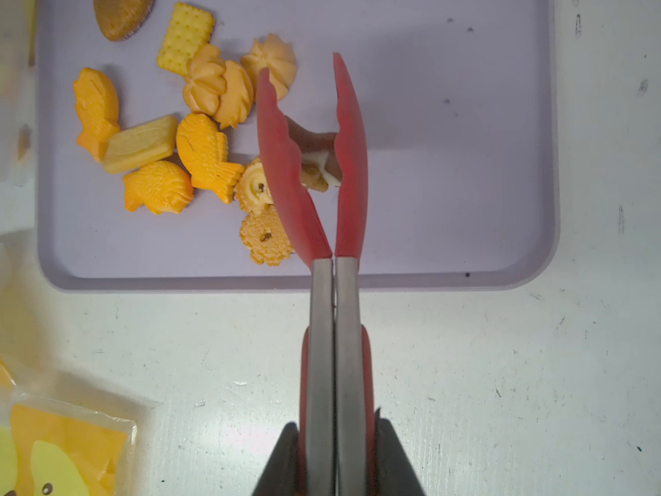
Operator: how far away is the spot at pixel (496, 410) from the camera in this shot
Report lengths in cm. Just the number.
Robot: 20.2
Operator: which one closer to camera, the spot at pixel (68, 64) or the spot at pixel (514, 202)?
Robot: spot at pixel (514, 202)
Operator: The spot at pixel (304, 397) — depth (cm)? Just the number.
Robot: 8.0
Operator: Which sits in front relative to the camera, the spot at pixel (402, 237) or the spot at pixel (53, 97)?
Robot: spot at pixel (402, 237)
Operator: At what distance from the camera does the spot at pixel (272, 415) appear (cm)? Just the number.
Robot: 21.5
